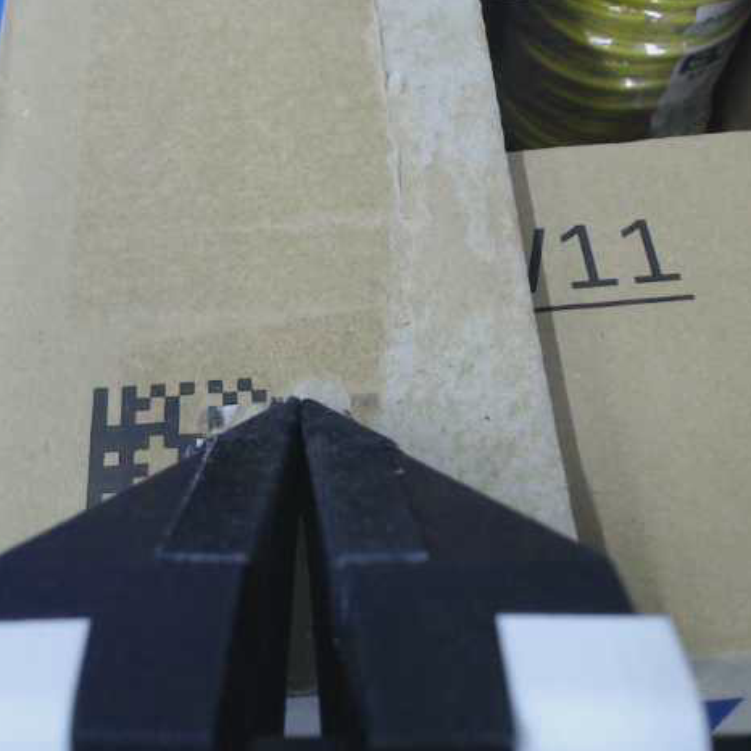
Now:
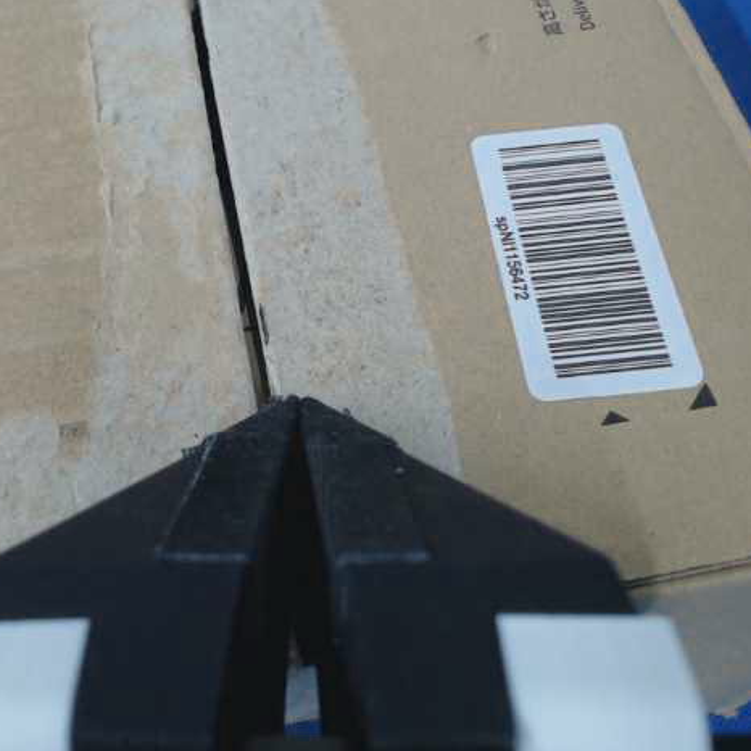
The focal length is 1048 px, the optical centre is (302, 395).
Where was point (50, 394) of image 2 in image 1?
[341, 362]
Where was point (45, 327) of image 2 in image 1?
[335, 295]
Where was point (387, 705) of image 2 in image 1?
on the gripper
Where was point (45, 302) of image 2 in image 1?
[335, 269]
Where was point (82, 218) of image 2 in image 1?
[370, 187]
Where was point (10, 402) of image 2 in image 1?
[302, 367]
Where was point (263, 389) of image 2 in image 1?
[555, 377]
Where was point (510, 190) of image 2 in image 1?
moved
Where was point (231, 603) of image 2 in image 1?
on the gripper
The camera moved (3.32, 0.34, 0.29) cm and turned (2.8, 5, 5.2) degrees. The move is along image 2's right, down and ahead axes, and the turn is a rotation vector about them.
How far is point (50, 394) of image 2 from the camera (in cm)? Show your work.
In image 1: (341, 362)
Lens distortion: small
Corrected for the turn = (341, 362) rotated by (-2.8, -5, -5.2) degrees = (249, 414)
Parallax in x = 249 - 50 = 199 px
Pixels from centre = 249 - 302 = -53 px
Depth = (focal length × move right - pixels from centre × move ahead) / parallax = (1048 × 3.32 - (-53) × 0.29) / 199 = (3479.36 - (-15.37)) / 199 = 3494.73 / 199 = 17.6 cm
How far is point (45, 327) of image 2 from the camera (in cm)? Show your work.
In image 1: (335, 295)
Lens distortion: small
Corrected for the turn = (335, 295) rotated by (-2.8, -5, -5.2) degrees = (237, 348)
Parallax in x = 237 - 45 = 192 px
Pixels from centre = 237 - 302 = -65 px
Depth = (focal length × move right - pixels from centre × move ahead) / parallax = (1048 × 3.32 - (-65) × 0.29) / 192 = (3479.36 - (-18.85)) / 192 = 3498.21 / 192 = 18.2 cm
